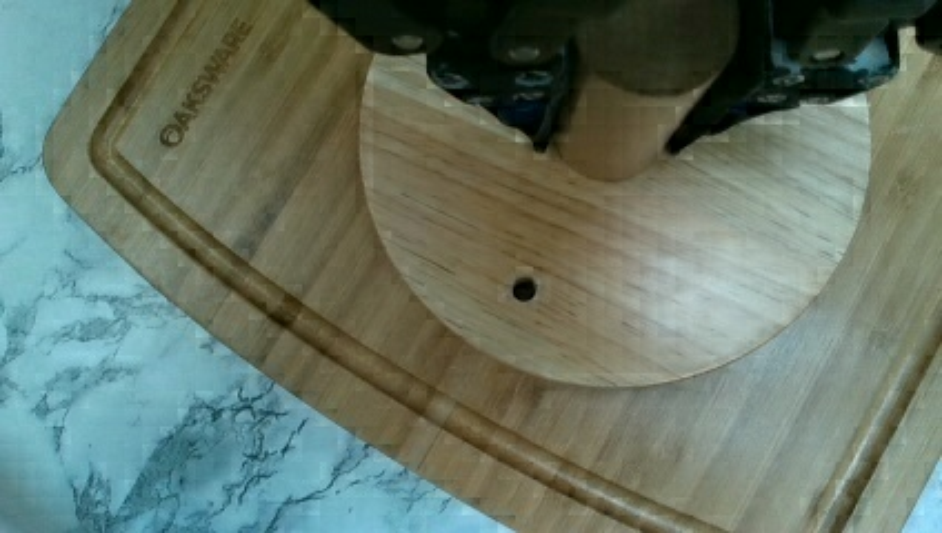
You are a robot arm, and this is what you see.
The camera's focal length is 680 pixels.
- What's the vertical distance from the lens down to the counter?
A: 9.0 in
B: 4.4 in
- A
